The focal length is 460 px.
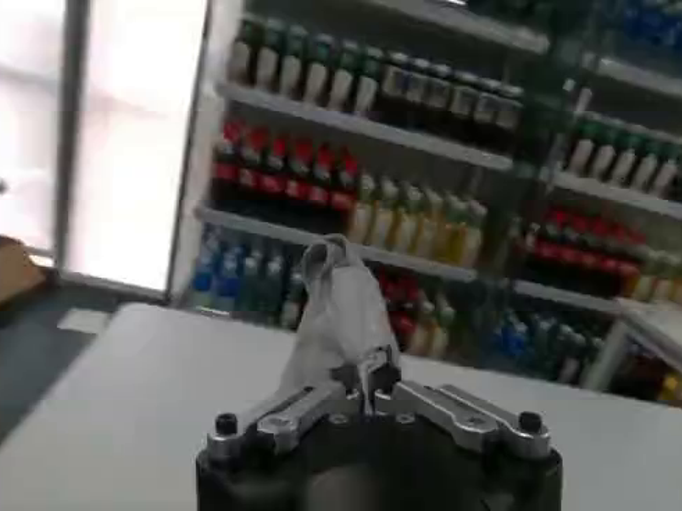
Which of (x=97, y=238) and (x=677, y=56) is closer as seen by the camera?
(x=677, y=56)

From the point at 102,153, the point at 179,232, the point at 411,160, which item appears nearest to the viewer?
the point at 179,232

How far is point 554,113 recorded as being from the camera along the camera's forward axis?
1249 millimetres

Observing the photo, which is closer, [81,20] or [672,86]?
[672,86]

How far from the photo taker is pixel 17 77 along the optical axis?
1787 mm

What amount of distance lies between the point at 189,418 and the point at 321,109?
103.2cm

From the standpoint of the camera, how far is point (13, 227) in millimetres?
1962

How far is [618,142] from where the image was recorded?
143.6cm

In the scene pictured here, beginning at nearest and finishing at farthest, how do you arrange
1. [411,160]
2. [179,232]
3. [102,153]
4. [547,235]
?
1. [179,232]
2. [547,235]
3. [411,160]
4. [102,153]

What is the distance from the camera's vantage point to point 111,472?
0.37 metres

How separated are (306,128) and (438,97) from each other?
1.540 ft

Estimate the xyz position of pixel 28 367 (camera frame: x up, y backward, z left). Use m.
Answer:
(-0.386, -1.551, 1.078)

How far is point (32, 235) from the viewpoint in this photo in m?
1.98

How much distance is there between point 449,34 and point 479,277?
2.417 feet

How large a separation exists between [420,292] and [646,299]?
771mm

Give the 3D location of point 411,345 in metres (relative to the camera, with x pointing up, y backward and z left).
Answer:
(-0.297, -1.519, -0.234)

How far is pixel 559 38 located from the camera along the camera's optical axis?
1.30m

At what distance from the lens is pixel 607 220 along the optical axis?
1.62 metres

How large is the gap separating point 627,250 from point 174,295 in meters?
1.45

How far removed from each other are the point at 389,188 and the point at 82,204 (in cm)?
135.8

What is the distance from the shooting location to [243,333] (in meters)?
0.63

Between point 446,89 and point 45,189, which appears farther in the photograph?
point 45,189

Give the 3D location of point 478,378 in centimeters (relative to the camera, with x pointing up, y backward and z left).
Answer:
(-18.2, -67.9, -20.4)
